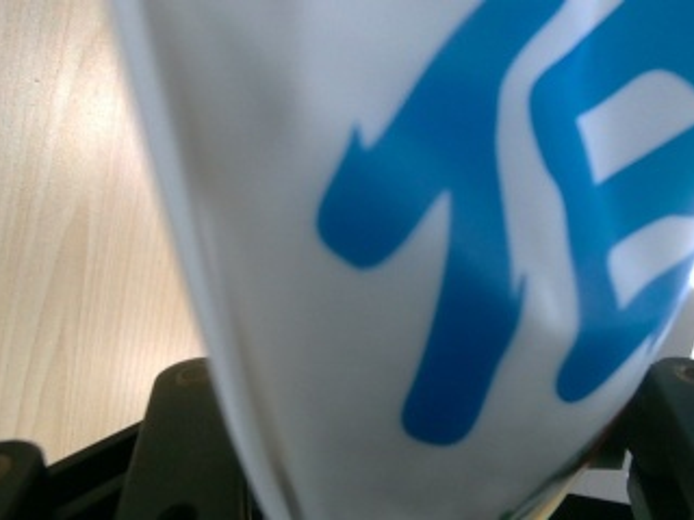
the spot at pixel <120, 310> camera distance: 233 mm
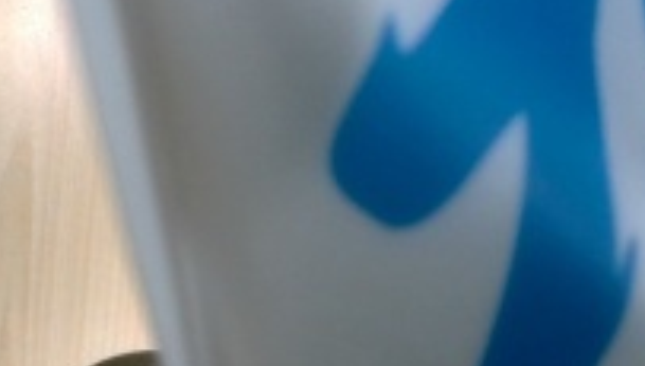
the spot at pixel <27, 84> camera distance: 196 mm
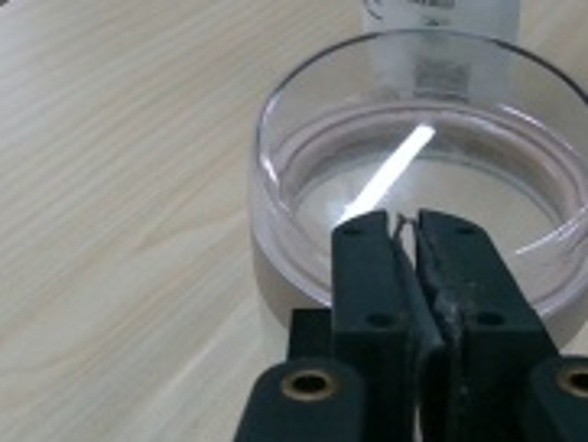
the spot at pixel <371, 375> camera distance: 78 mm
